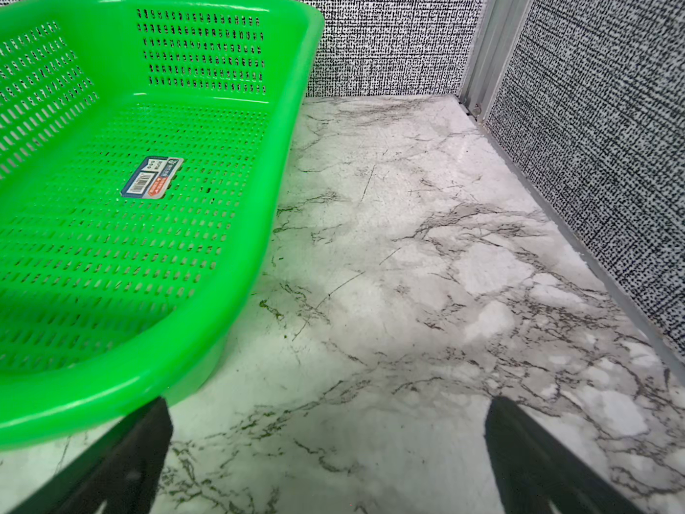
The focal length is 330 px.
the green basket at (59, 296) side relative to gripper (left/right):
left
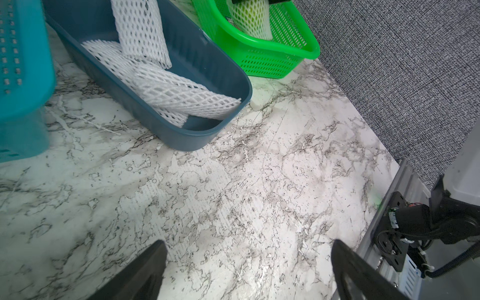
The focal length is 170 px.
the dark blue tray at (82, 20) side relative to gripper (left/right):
left
